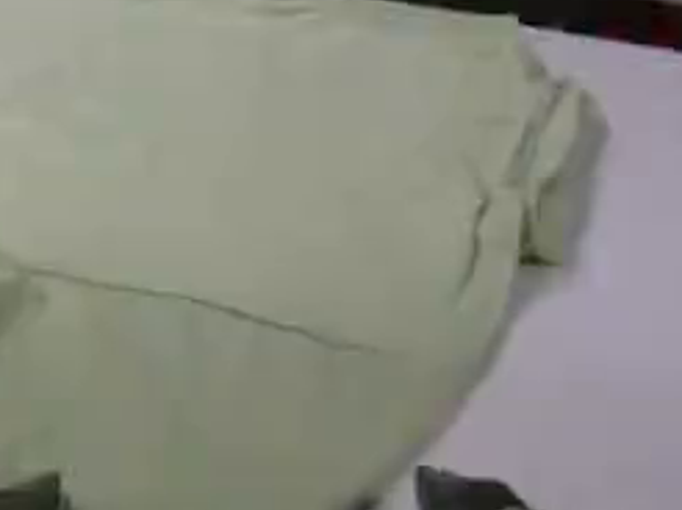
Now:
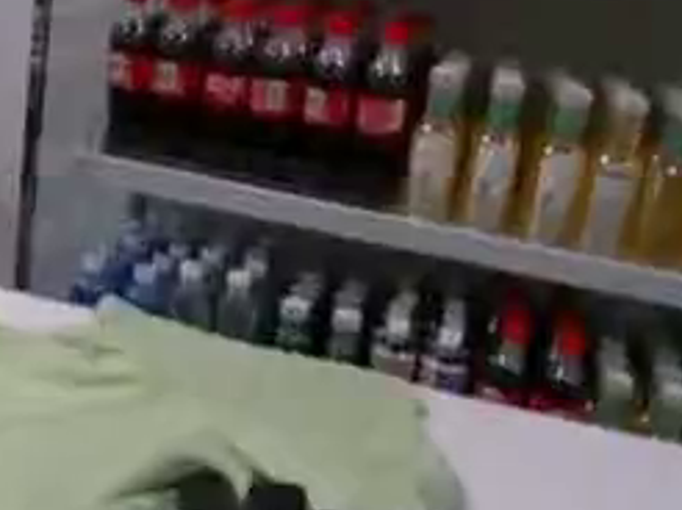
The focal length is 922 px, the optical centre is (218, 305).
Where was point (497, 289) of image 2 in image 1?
[598, 14]
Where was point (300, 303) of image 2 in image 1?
hidden
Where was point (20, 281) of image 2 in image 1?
hidden
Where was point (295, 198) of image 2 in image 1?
out of view
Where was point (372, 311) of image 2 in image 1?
hidden
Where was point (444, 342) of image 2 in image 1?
hidden
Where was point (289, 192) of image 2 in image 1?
out of view
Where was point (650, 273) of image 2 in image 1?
out of view
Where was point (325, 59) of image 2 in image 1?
out of view
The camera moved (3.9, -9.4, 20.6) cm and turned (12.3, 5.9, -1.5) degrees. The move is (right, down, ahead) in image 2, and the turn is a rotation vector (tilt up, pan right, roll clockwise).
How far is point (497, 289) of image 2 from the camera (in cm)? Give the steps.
Match in image 1: (598, 14)
Lens distortion: small
Corrected for the turn = (598, 14) rotated by (-12.3, -5.9, 1.5) degrees = (482, 235)
Disparity in y = 235 − 289 = -54 px
Pixels from centre = 235 − 305 = -70 px
Depth = (focal length × move down − pixels from centre × move ahead) ÷ disparity = (922 × (-9.4) − (-70) × 20.6) ÷ (-54) = (-8666.8 − (-1442)) ÷ (-54) = -7224.8 ÷ (-54) = 133.8 cm
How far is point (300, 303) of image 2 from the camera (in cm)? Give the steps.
Match in image 1: hidden, so can't triangulate
Depth by eye ≈ 127.9 cm
